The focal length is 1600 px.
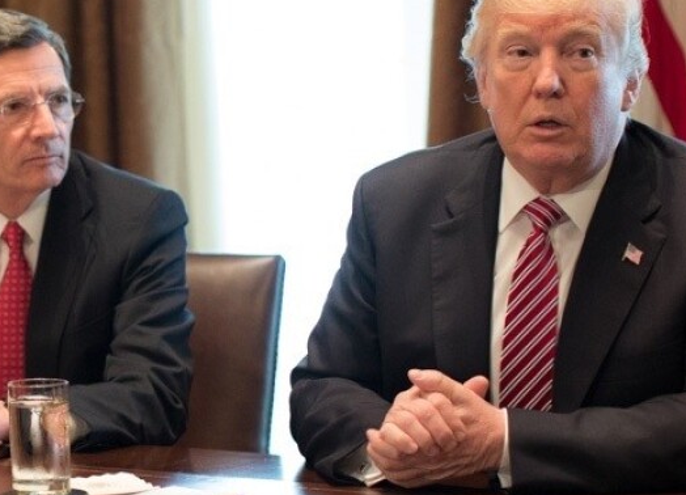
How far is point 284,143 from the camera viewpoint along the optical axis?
4.66 metres

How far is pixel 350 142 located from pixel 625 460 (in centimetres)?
247

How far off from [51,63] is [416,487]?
1445 mm

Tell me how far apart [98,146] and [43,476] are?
2.56 m

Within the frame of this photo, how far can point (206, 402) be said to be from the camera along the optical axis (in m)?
3.05

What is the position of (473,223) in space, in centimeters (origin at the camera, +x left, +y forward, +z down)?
(-21, 265, -4)

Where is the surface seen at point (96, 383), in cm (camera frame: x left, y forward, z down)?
(47, 305, 26)

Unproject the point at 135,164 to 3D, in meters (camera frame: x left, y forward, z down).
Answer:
(0.59, 4.55, -0.24)

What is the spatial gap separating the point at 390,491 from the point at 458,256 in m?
0.57

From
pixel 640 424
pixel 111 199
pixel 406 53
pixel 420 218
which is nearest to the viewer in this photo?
pixel 640 424

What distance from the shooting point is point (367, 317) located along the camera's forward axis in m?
2.69

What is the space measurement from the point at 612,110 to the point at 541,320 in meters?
0.36

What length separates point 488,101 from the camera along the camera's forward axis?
2657 millimetres

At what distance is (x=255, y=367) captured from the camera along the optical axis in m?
3.02

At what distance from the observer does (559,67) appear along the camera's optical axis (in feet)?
8.40

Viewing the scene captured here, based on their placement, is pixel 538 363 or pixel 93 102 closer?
pixel 538 363

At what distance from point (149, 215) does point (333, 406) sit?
83 cm

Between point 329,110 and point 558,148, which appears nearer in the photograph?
point 558,148

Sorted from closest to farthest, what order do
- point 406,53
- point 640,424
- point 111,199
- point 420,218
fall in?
point 640,424 → point 420,218 → point 111,199 → point 406,53

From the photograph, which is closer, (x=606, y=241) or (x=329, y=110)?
(x=606, y=241)

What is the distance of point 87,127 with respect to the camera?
4.60 metres

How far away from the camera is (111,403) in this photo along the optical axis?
8.93 feet

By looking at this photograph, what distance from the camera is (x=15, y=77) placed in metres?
3.20
